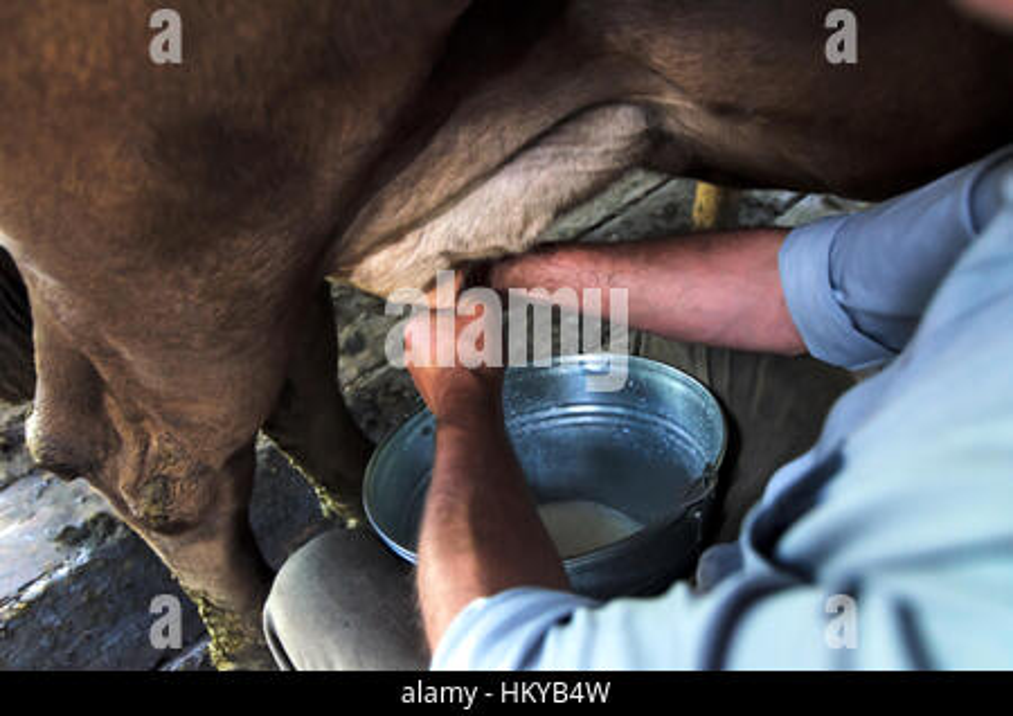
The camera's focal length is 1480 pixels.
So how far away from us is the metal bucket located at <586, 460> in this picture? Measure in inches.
50.7
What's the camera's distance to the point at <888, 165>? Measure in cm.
114.5
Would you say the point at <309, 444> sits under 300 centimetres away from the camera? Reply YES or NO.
YES.
